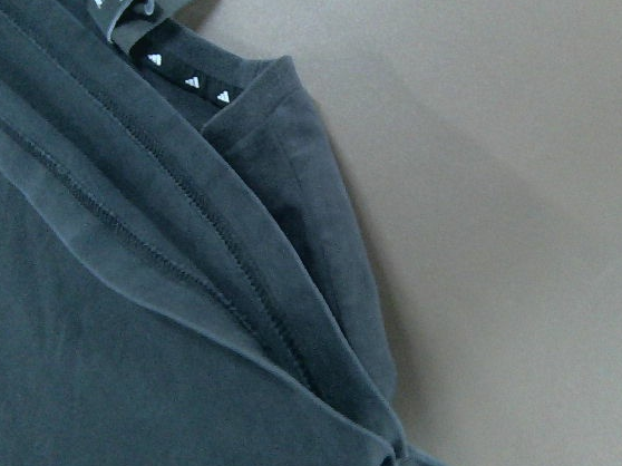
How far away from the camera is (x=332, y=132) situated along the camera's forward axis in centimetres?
22.9

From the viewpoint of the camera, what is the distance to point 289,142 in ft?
0.692

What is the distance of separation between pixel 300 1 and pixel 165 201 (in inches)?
4.23

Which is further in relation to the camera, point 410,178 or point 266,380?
point 410,178

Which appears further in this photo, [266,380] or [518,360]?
[518,360]

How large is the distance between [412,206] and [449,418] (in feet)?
0.309

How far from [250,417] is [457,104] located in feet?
0.502

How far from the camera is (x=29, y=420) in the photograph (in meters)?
0.221

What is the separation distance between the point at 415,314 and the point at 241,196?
0.092 metres

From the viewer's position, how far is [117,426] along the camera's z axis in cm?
21.3

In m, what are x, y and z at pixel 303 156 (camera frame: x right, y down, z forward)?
(-0.003, -0.031, 0.211)

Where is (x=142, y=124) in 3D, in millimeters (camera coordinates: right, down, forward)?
(-69, -45, 210)

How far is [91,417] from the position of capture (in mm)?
216

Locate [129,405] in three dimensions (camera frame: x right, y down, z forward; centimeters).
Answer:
(-7.4, 7.0, 21.2)

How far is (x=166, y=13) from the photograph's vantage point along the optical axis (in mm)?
225

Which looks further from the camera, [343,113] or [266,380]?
[343,113]

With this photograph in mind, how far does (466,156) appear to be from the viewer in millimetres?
220

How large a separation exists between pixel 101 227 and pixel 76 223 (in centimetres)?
1.1

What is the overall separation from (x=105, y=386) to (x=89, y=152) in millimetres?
97

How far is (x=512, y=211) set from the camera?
21.8 cm

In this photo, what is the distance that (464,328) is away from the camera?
8.83 inches
